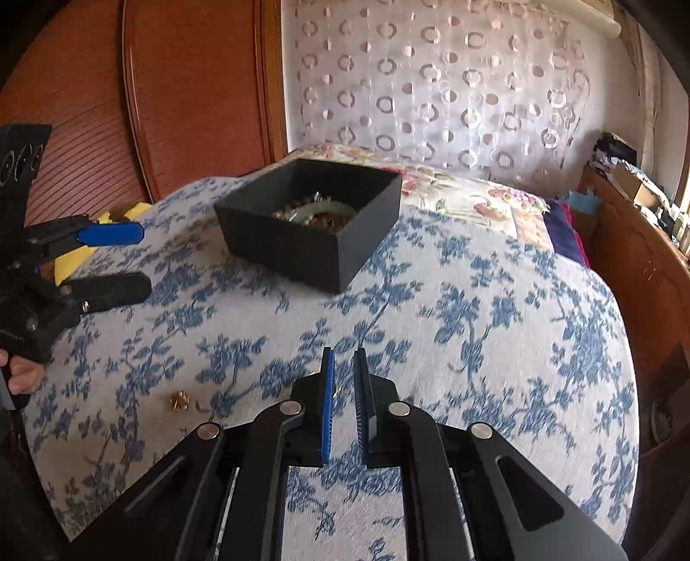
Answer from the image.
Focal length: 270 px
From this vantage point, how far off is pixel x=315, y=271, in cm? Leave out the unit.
19.4
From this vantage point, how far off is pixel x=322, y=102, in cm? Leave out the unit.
178.4
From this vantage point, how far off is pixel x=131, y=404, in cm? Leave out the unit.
13.1
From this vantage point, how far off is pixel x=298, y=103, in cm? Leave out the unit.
185.2
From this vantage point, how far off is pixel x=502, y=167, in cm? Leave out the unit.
158.1
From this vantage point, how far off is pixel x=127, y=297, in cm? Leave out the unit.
10.4
